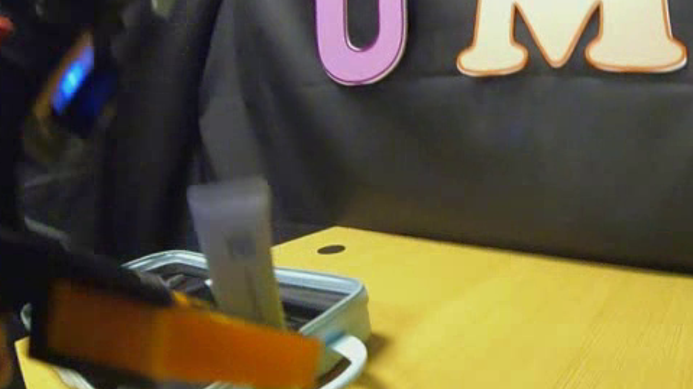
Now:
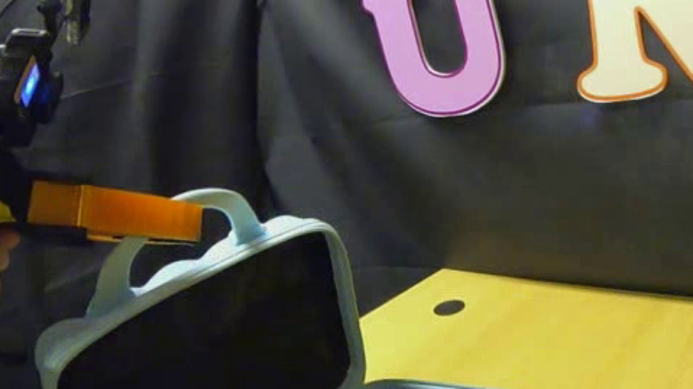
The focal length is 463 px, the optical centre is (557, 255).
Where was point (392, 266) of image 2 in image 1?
[296, 221]
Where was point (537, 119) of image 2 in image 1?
[425, 89]
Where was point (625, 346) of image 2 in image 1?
[459, 274]
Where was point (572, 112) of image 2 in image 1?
[453, 84]
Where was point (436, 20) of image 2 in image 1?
[361, 5]
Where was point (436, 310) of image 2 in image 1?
[319, 250]
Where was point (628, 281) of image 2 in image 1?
[482, 233]
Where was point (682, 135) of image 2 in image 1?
[535, 106]
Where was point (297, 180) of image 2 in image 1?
[225, 135]
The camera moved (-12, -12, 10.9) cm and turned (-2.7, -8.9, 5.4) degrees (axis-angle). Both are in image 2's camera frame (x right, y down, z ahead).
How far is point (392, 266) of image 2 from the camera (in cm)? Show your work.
In image 1: (296, 221)
Lens distortion: too large to triangulate
Depth: about 91.6 cm
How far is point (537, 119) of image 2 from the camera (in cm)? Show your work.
In image 1: (425, 89)
Lens distortion: too large to triangulate
Depth: about 64.2 cm
